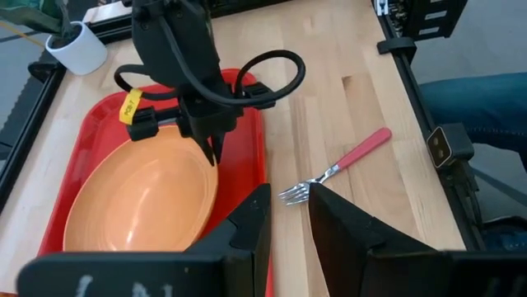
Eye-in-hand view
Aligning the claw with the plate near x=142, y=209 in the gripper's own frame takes 20.5 cm left and 17.2 cm down.
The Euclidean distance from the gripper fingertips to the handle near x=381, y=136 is 31.9 cm.
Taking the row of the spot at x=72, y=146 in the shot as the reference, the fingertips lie below it.
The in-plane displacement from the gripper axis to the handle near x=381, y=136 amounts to 15.6 cm right and 5.6 cm down.
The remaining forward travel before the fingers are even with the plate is 26.3 cm.
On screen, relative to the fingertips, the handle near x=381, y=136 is higher.
